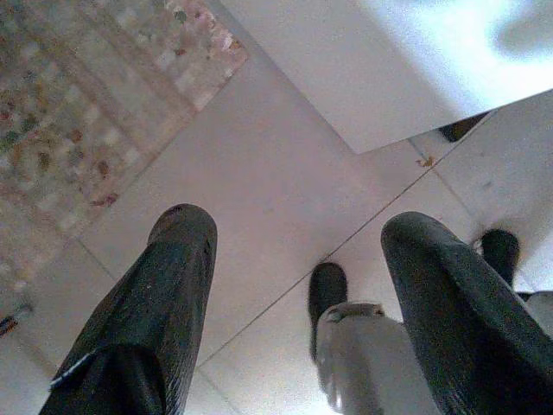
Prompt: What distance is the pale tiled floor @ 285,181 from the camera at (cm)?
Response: The pale tiled floor @ 285,181 is at a depth of 63.5 cm.

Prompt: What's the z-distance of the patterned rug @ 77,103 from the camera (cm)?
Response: From where the picture was taken, the patterned rug @ 77,103 is about 65.3 cm away.

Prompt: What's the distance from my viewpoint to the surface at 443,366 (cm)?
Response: The surface at 443,366 is at a depth of 6.9 cm.

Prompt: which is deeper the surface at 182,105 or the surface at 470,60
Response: Comparing how far the surface at 182,105 and the surface at 470,60 are from the camera, the farther is the surface at 182,105.

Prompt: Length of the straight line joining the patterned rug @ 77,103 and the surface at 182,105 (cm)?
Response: The estimated distance from the surface at 182,105 to the patterned rug @ 77,103 is 20.1 cm.

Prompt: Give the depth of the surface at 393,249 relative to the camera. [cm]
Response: Looking through the camera, the surface at 393,249 is about 10.1 cm away.

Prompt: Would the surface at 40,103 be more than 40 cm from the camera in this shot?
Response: yes

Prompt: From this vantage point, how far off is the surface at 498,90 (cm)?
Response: From the lens, the surface at 498,90 is about 17.5 cm away.

